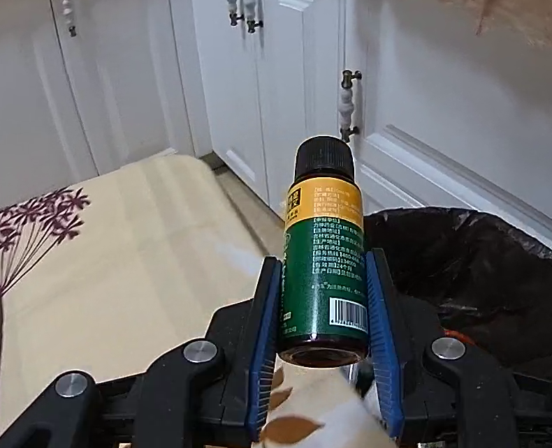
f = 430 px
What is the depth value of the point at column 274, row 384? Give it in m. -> 0.198 m.
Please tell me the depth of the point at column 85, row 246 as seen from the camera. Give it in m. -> 0.277 m.
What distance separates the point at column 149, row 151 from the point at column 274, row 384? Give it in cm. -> 108.1 cm.
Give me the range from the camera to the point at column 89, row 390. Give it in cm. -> 7.2 cm.
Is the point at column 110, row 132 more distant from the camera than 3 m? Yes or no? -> No.
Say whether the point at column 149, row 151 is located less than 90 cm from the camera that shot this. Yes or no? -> No.
